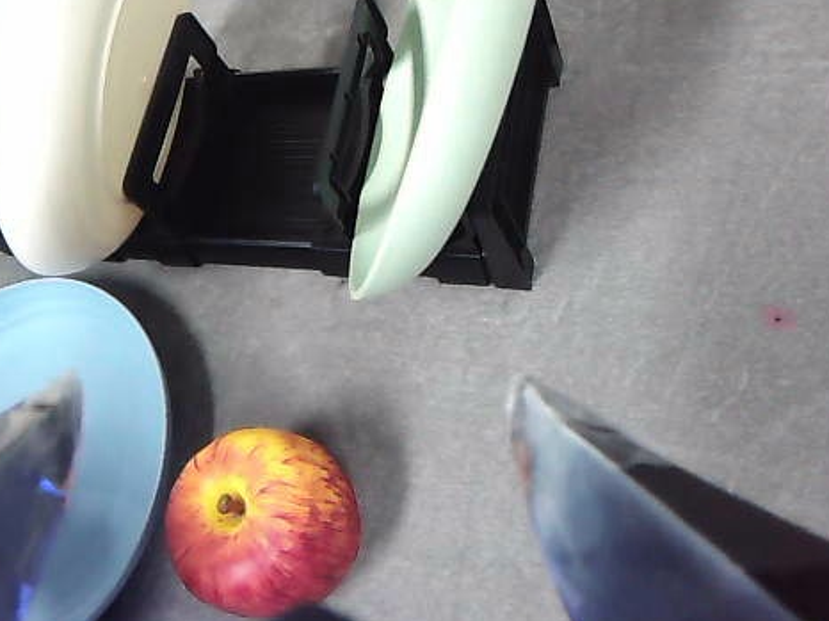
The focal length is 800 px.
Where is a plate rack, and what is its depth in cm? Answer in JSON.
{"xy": [249, 159], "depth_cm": 44.7}
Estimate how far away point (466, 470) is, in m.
0.333
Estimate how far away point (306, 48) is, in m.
0.467
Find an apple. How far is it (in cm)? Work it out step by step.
Pixel: (262, 520)
Edges: (170, 551), (352, 490)
Apparent size = sqrt((352 - 170)**2 + (551 - 490)**2) = 192 px
True size ~ 7.3 cm
Depth = focal length * true size / apparent size = 800 * 7.3 / 192 = 30.4 cm
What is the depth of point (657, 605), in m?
0.091
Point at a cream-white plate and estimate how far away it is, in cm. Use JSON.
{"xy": [82, 52], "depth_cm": 30.4}
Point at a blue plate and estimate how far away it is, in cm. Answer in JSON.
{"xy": [111, 417], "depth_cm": 41.1}
